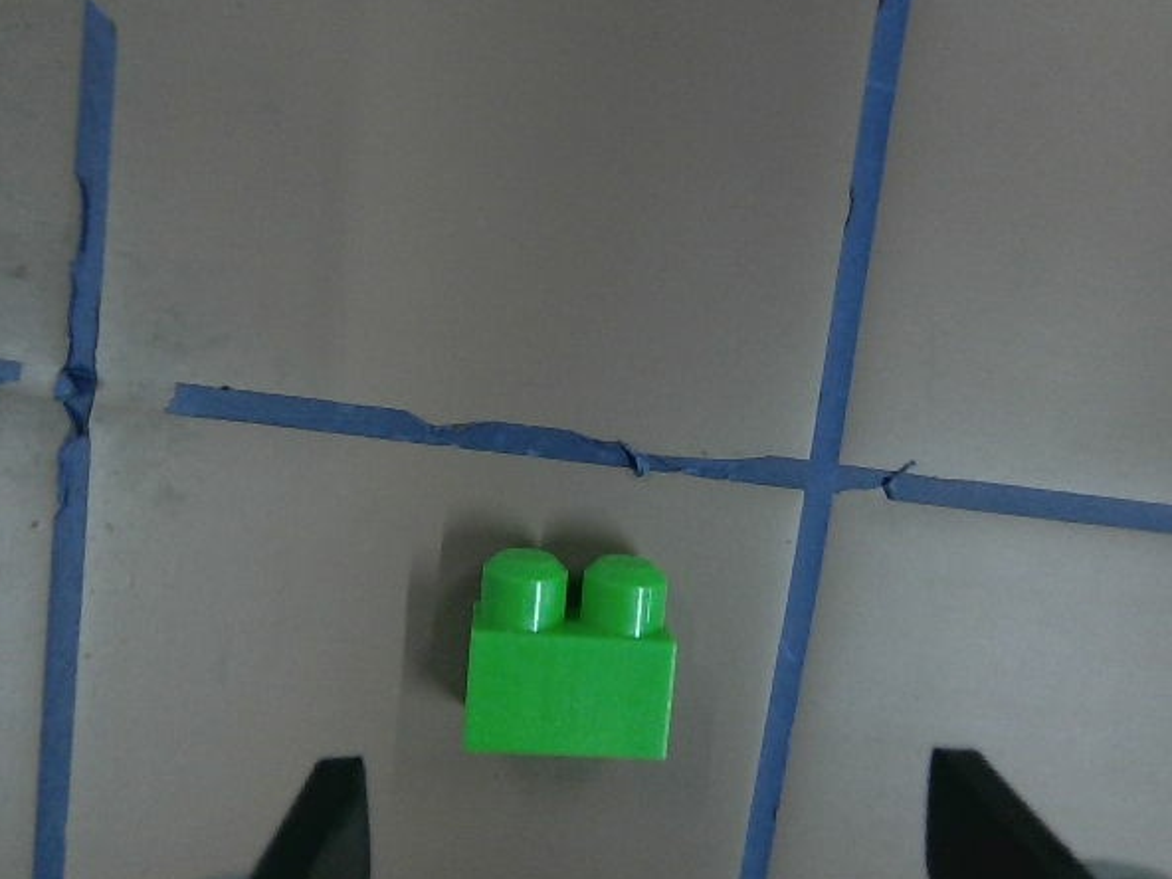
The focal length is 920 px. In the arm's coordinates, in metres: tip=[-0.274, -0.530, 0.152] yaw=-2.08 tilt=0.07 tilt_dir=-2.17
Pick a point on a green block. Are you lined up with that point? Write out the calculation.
Green block: at (563, 685)
Spot straight below the gripper: (587, 593)
Error right in the picture ≈ -0.009 m
Error up in the picture ≈ -0.027 m
Picture right, in the arm's axes = (cos(yaw), sin(yaw)) = (cos(-2.08), sin(-2.08)) = (-0.487, -0.873)
Picture up, in the arm's axes = (-sin(yaw), cos(yaw)) = (0.873, -0.487)
Move = error right × picture right + error up × picture up = -0.009 × (-0.487, -0.873) + (-0.027) × (0.873, -0.487) = (-0.019, 0.021) m
Goal = tip + move = (-0.274, -0.530) + (-0.019, 0.021) = (-0.293, -0.509) m
Distance to move = √((-0.019)² + 0.021²) = 0.028 m
Lined up (within 0.02 m)? 0.028 ≥ 0.02, so no
